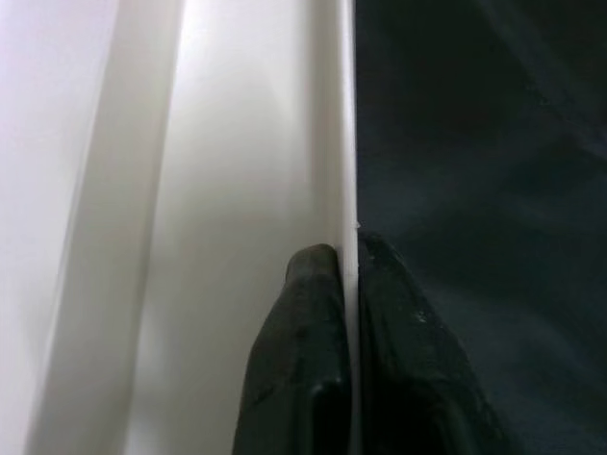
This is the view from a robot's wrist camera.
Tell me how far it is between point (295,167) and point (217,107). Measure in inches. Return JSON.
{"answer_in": 1.7}
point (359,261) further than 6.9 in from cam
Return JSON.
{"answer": false}
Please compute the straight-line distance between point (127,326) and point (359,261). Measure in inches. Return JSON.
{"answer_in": 2.9}
